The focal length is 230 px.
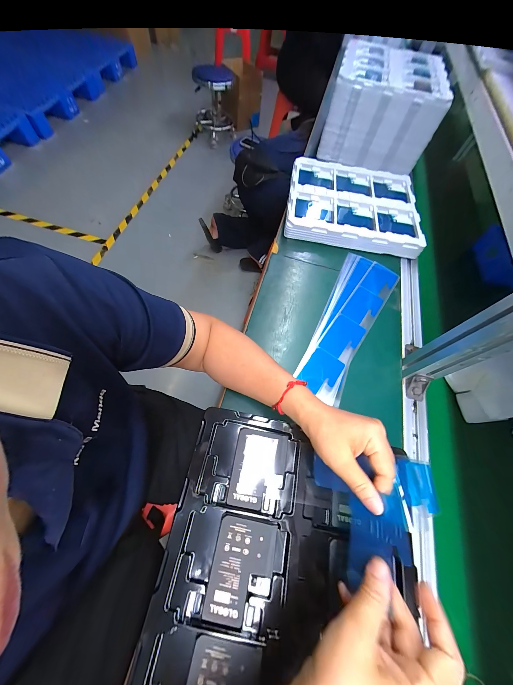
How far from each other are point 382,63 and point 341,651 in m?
1.018

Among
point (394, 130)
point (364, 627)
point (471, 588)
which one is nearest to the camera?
point (364, 627)

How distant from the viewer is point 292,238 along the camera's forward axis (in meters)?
0.551

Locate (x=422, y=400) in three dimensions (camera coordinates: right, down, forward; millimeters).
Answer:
(287, 100, 404)

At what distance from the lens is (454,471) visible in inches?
16.10

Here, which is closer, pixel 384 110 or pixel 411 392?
pixel 411 392

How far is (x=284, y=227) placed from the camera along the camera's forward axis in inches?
21.12

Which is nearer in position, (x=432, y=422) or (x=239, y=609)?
(x=239, y=609)

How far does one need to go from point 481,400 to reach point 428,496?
0.610 ft

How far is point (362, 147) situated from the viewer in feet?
2.044

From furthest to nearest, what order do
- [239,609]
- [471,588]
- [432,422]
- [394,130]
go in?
[394,130], [432,422], [471,588], [239,609]

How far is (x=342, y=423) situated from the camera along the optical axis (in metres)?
0.254

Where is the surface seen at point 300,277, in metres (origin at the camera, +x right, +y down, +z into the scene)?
(0.094, -0.140, 0.502)

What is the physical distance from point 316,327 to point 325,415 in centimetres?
21.6

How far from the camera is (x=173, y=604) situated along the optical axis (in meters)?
0.238

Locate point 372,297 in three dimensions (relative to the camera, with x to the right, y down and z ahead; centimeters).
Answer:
(24.3, -9.4, 48.8)

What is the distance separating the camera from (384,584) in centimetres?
20.0

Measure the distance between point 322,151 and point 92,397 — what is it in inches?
32.45

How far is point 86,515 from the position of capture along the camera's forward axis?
23.4 cm

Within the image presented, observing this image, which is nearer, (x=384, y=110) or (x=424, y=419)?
(x=424, y=419)

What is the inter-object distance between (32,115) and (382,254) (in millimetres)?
2668

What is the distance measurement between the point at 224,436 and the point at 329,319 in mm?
290

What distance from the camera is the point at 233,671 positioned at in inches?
8.82
